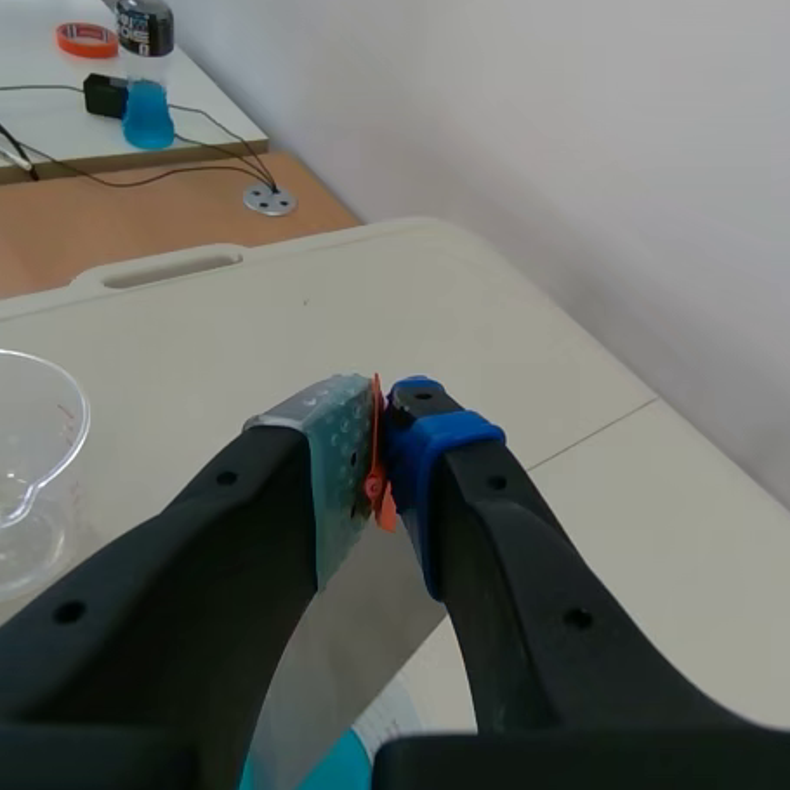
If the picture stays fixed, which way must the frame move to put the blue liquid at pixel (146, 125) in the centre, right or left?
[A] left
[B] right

A

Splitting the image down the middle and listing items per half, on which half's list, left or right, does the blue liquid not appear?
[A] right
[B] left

A

